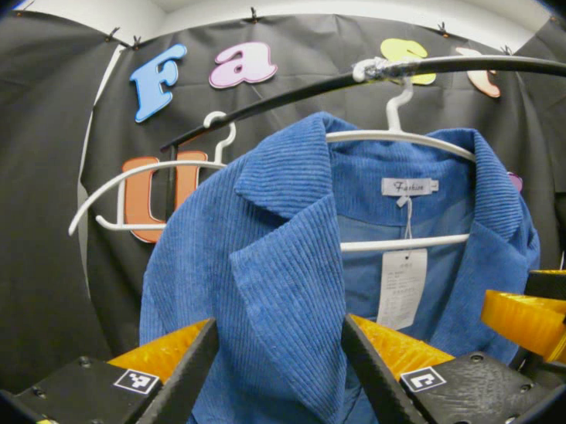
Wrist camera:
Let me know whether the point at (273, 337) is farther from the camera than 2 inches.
Yes.
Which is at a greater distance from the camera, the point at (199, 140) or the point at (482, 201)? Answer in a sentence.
The point at (199, 140) is farther.
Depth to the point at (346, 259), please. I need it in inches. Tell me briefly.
Approximately 7.1 inches.
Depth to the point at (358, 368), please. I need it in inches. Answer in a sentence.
The point at (358, 368) sits about 3.8 inches away.
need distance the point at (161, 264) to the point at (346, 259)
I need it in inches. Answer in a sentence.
It's about 5.4 inches.
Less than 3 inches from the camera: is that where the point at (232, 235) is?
No.
